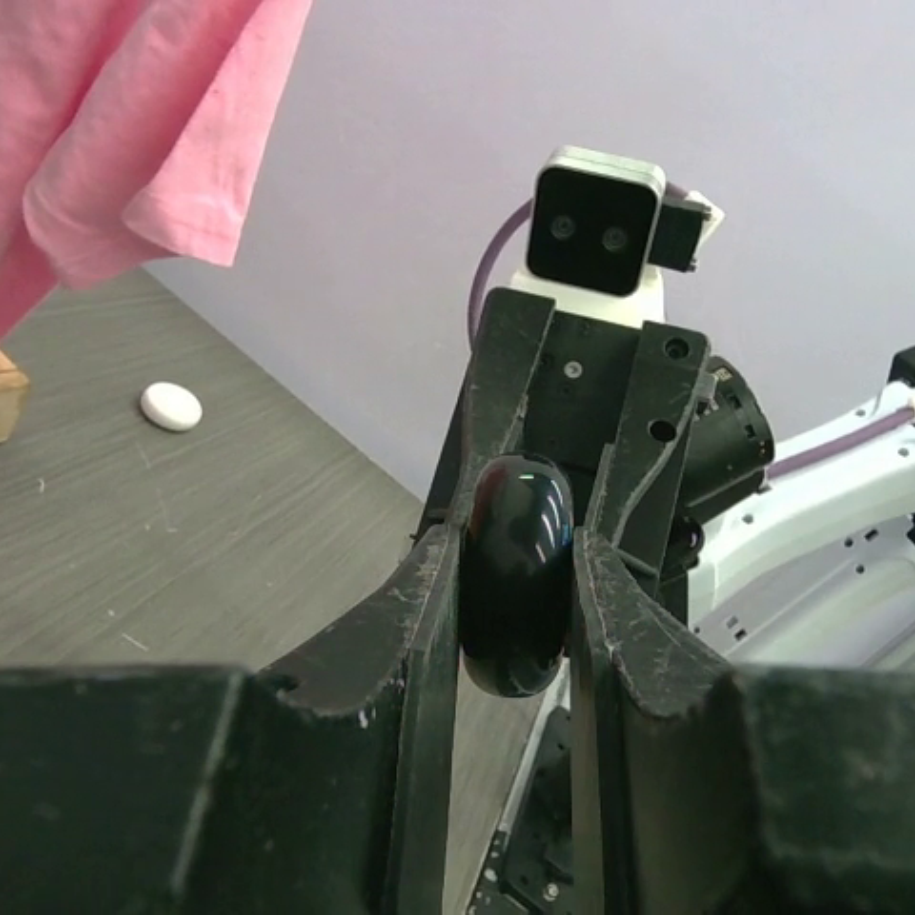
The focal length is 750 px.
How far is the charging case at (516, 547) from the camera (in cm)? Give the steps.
Physical size ~ 4.5 cm
Edges: (509, 697), (521, 457)
Apparent size = sqrt((521 - 509)**2 + (697 - 457)**2) = 240 px
Distance = focal length * physical size / apparent size = 750 * 4.5 / 240 = 14.1 cm
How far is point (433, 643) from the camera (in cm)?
9.9
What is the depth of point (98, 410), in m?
0.593
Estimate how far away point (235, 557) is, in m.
0.569
